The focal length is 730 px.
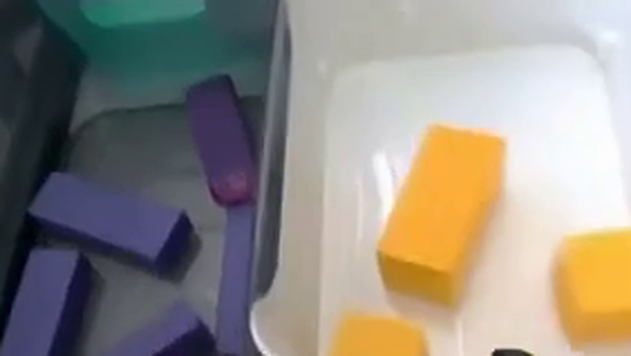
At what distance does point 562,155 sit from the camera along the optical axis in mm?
315

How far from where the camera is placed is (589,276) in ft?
0.824

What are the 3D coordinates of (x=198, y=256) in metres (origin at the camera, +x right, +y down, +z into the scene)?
(-0.052, 0.035, 0.317)

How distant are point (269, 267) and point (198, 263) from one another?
0.092 metres

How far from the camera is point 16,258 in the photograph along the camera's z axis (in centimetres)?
31.6

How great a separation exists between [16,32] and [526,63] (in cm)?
23.7

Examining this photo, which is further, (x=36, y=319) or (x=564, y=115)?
(x=564, y=115)

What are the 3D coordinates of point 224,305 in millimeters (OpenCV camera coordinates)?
(-37, 51, 284)

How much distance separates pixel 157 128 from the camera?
14.27 inches

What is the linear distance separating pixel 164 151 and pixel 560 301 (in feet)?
0.637

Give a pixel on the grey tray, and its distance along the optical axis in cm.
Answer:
(30,97), 34.7 cm

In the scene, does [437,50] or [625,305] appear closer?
[625,305]

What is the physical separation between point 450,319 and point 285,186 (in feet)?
0.276

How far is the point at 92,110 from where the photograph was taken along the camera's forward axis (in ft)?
1.229

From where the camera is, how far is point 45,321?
0.293 m

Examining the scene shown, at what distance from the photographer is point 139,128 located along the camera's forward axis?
36.5 centimetres

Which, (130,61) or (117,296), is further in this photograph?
(130,61)

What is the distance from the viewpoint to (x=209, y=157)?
1.035 feet
